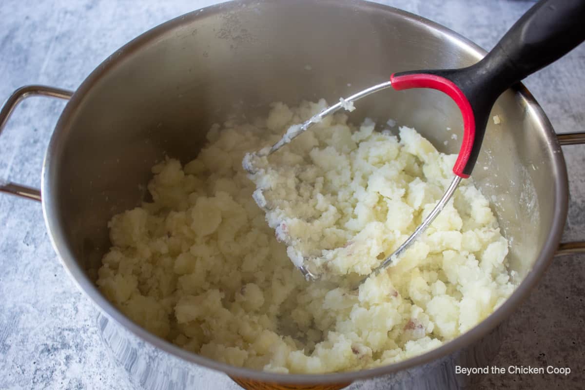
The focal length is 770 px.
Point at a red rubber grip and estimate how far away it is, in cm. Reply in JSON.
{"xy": [456, 97], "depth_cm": 37.8}
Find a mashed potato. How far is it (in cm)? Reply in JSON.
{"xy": [325, 208], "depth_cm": 42.9}
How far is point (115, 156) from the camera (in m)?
0.419
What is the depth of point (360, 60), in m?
0.443
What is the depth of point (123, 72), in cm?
39.6
